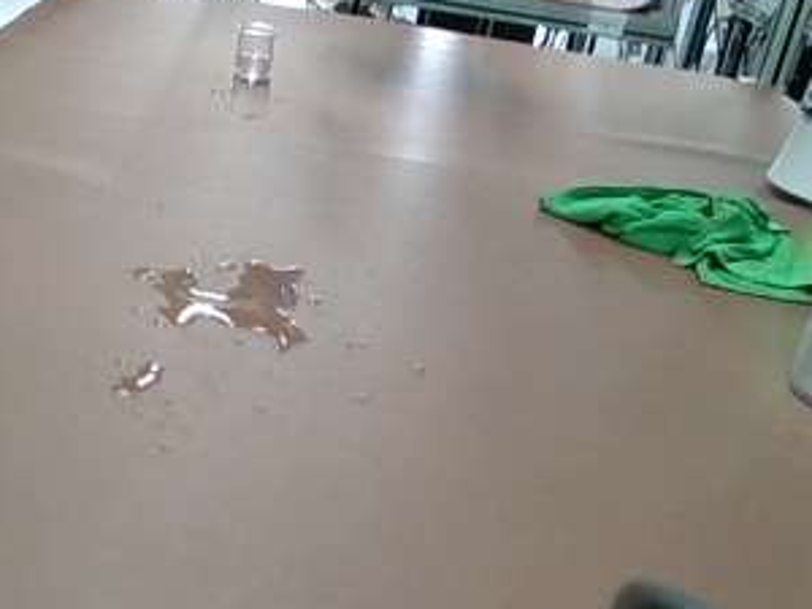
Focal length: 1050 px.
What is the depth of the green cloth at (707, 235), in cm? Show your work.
True size ≈ 23.8 cm
Edges: (544, 195), (799, 258)
Size in pixels = sqrt((799 - 544)^2 + (258 - 195)^2) = 263 px
Depth = focal length * true size / size in pixels = 1050 * 23.8 / 263 = 95.0 cm
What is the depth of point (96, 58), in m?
1.285
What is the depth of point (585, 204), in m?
1.000
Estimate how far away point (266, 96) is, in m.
1.247
